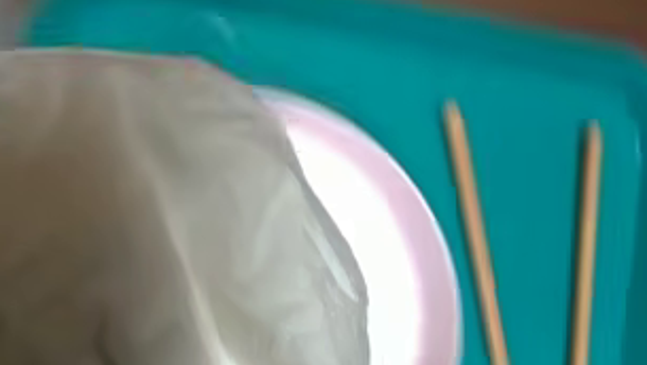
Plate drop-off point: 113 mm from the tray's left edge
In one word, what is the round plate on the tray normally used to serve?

Food

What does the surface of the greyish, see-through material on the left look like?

Wrinkled, with creases and folds

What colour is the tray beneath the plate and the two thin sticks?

The tray is teal.

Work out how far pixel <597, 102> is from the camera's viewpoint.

34.3 cm

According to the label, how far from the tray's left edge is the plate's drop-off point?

113 mm

